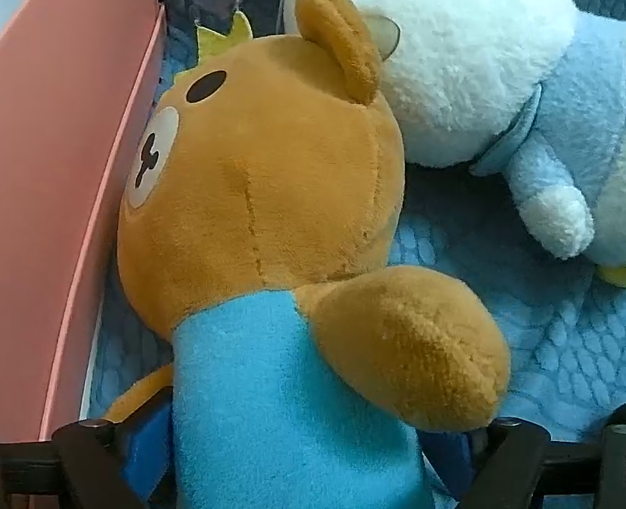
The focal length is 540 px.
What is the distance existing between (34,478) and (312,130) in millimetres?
98

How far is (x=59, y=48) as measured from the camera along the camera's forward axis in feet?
0.49

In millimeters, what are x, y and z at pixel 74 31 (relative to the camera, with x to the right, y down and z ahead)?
(-81, -77, 160)

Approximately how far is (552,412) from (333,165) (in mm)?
155

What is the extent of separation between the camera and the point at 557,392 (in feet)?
0.69

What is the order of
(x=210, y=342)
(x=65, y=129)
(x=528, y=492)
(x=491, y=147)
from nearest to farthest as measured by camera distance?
1. (x=528, y=492)
2. (x=210, y=342)
3. (x=65, y=129)
4. (x=491, y=147)

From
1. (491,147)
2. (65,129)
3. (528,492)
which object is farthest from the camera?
(491,147)

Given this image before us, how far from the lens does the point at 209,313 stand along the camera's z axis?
124 millimetres

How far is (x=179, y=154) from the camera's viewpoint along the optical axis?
0.14 metres

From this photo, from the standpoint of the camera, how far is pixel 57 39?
148 mm

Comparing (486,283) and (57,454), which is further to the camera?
(486,283)

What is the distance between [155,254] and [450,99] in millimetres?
128

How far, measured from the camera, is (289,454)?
101 millimetres

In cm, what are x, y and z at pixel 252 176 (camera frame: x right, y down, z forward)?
(-1.4, -1.8, 12.4)

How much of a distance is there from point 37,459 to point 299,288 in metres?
0.07

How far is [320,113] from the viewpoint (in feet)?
0.42

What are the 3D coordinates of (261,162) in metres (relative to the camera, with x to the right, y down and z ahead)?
(-0.012, -0.022, 0.124)

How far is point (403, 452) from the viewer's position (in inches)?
4.26

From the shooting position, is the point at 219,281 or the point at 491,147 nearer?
the point at 219,281

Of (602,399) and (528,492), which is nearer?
(528,492)

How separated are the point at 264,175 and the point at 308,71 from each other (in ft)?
0.11

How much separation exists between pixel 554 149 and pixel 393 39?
0.255 ft

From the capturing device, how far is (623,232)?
0.640 ft
